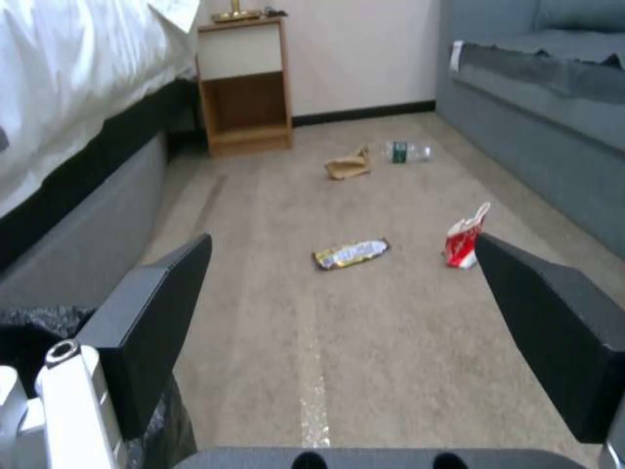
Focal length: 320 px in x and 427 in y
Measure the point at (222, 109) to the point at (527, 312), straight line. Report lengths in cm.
177.4 centimetres.

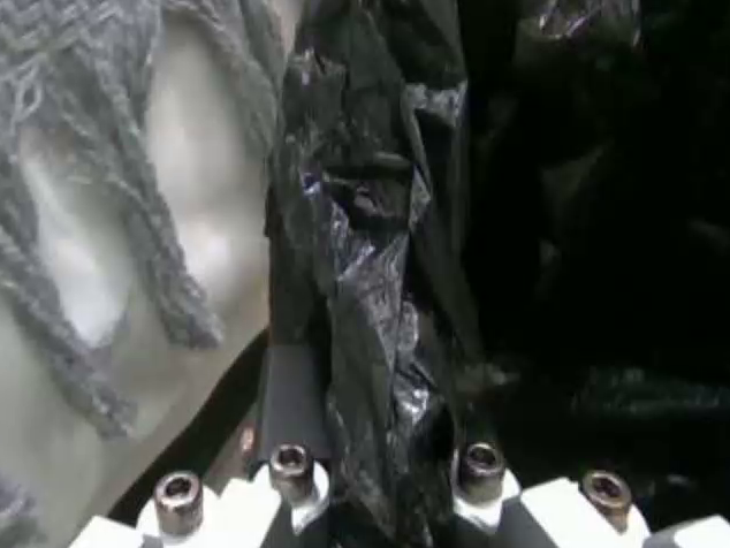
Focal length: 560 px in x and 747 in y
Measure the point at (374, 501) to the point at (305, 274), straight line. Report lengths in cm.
4.1 centimetres.

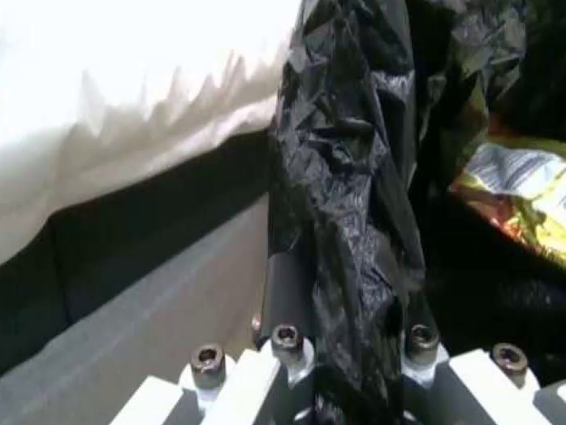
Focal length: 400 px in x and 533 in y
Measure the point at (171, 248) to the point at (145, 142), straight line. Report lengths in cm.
16.7 centimetres.

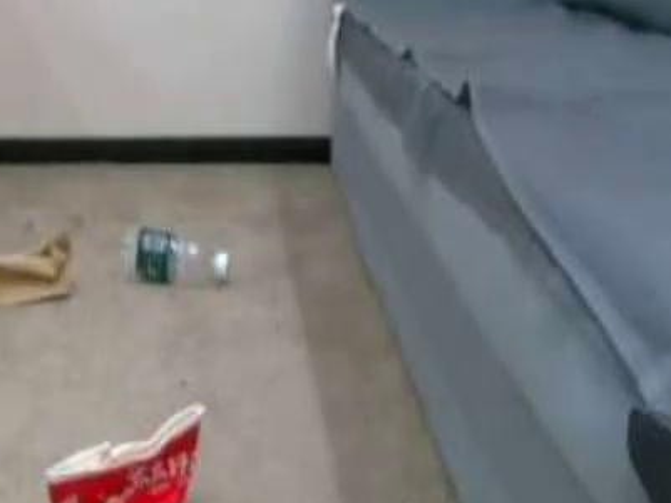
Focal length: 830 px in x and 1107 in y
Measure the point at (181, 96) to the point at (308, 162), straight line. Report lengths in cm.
31.0 centimetres.

